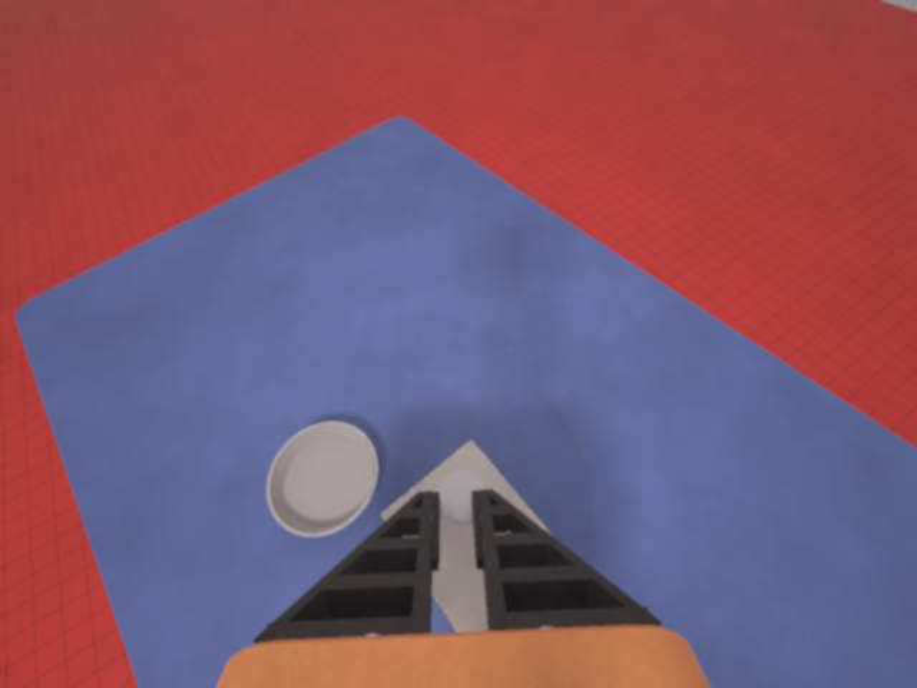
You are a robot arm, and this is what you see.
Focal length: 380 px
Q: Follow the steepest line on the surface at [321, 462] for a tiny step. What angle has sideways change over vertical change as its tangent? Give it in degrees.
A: Approximately 90 deg.
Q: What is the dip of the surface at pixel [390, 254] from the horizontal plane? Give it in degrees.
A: Approximately 0 deg.
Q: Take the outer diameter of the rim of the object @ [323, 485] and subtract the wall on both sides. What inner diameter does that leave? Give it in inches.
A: Approximately 2.0 inches.
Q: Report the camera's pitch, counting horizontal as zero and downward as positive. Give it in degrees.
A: Approximately 60 deg.
